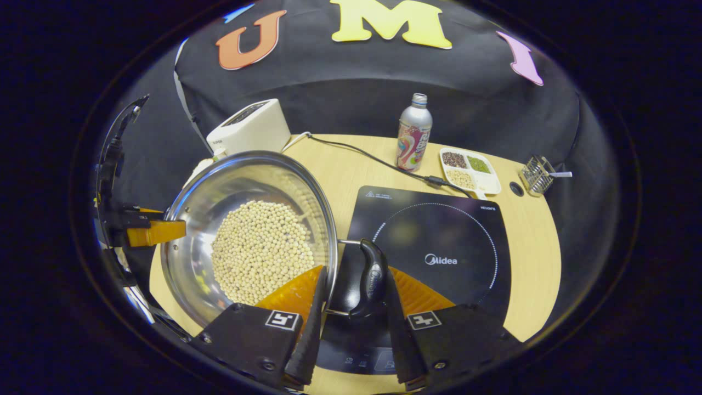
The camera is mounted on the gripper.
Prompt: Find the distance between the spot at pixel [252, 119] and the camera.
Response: Estimated at 0.311 meters.

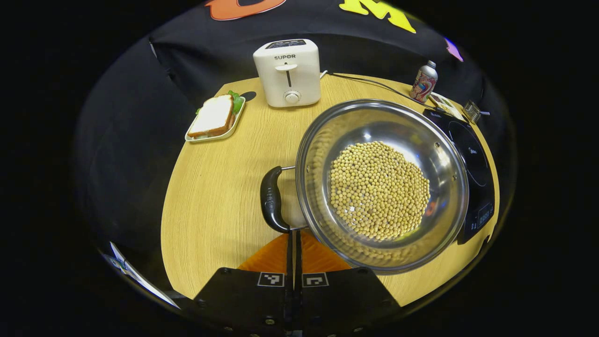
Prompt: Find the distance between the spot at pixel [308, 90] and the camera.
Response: Estimated at 0.255 meters.

